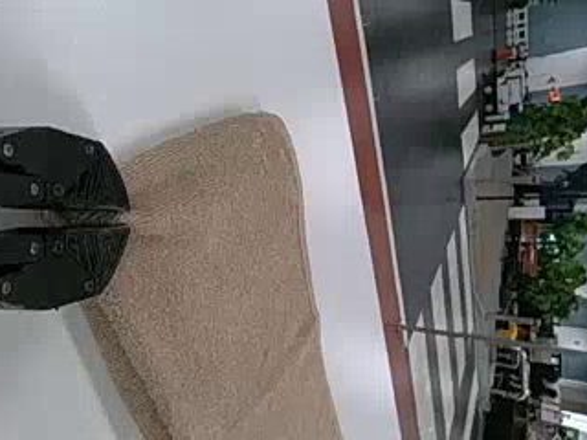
1. Would you say the spot at pixel (252, 422) is behind the spot at pixel (54, 349), depth-wise, from the camera's view? Yes or no?
Yes
2. From this vantage point, how far off is the spot at pixel (457, 255)?
5.635 m
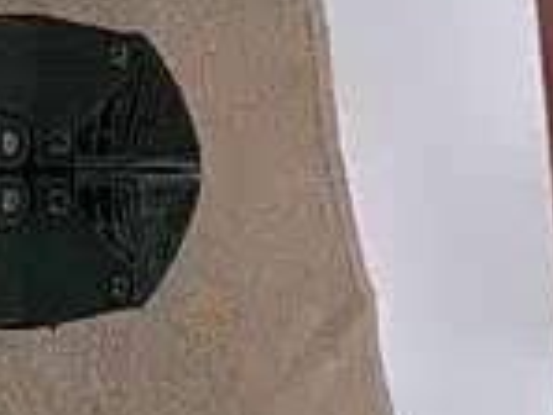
3. Would you say the spot at pixel (517, 90) is behind the spot at pixel (380, 313), depth-wise, from the camera's view? Yes or no?
Yes
4. From this vantage point, how far off is the spot at pixel (402, 268)?
0.406 m
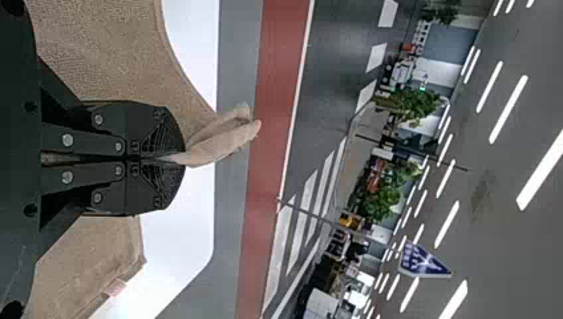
5. Would you say the spot at pixel (458, 40) is behind the spot at pixel (288, 60), depth-wise, from the camera's view? Yes or no?
Yes
6. From this vantage point, how far off is the spot at pixel (457, 294)?
4.364 m
